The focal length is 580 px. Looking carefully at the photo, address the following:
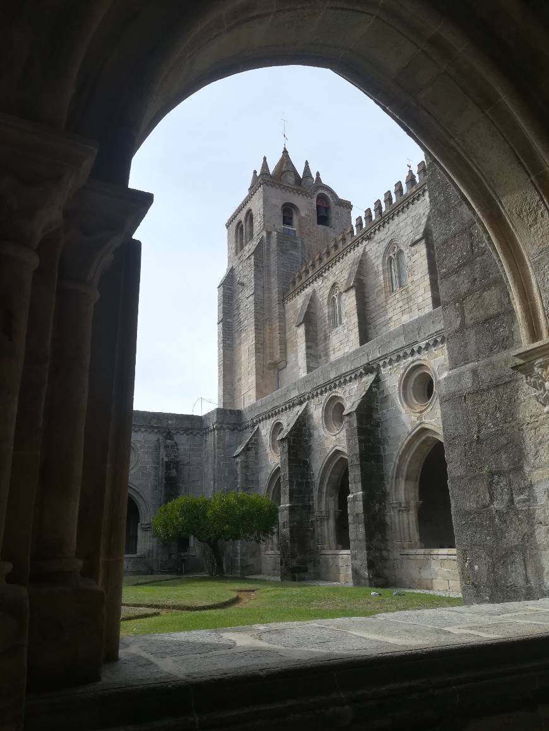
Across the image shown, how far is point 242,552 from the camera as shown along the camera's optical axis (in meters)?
19.0

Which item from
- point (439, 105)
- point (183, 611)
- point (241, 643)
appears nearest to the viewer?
point (241, 643)

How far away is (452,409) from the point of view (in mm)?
4258

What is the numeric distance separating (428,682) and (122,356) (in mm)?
1473

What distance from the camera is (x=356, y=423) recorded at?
46.2ft

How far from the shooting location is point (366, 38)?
3.21 meters

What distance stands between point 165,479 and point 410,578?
1073cm

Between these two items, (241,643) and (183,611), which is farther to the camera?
(183,611)

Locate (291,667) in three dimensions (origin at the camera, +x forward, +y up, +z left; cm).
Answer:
(164, -85, -5)

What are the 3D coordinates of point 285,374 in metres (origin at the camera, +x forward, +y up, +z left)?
(28.81, -0.45, -0.55)

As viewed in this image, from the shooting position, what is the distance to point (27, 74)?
5.91 ft

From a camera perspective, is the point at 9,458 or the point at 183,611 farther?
the point at 183,611

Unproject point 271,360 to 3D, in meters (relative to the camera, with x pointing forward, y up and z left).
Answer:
(28.95, 0.24, 0.14)

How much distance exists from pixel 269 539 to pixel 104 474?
17.4 m

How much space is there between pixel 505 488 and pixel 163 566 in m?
18.1

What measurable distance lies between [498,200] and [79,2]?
274 centimetres

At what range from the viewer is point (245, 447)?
19953 millimetres

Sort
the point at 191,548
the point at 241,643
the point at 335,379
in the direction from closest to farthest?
1. the point at 241,643
2. the point at 335,379
3. the point at 191,548

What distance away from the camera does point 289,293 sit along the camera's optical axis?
28.9 meters

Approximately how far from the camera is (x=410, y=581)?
42.7 ft

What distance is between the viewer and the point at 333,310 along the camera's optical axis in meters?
26.4

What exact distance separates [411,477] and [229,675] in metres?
12.9

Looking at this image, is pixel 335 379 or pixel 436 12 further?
pixel 335 379
